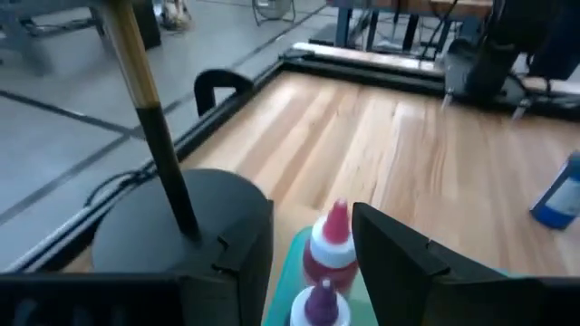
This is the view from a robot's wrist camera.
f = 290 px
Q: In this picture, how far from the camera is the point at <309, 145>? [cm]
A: About 40.4 cm from the camera.
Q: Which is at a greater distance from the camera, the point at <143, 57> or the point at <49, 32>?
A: The point at <49, 32>, I'd say.
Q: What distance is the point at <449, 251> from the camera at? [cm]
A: Approximately 6.9 cm.
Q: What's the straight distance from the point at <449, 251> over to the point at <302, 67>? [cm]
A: It comes to 57.3 cm.
